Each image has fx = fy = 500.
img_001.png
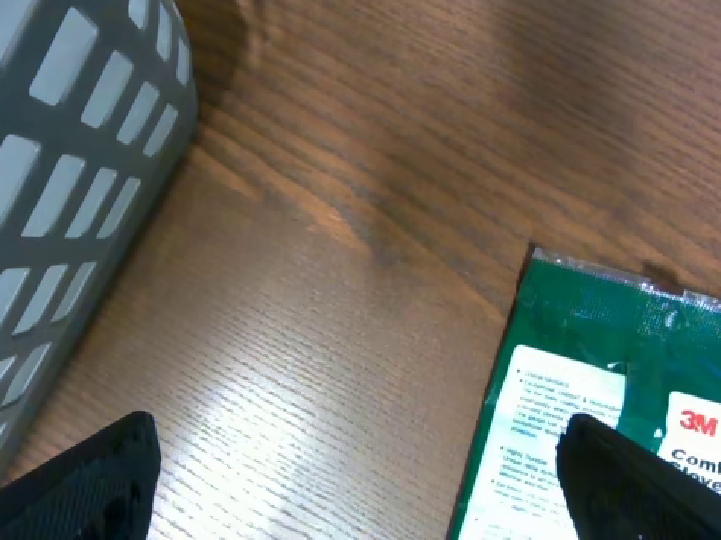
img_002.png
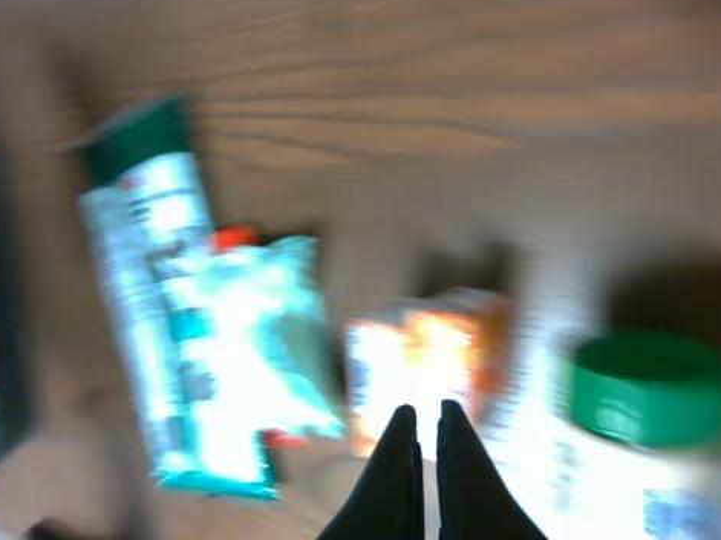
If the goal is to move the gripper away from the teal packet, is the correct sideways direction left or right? Right
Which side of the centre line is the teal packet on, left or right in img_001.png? Right
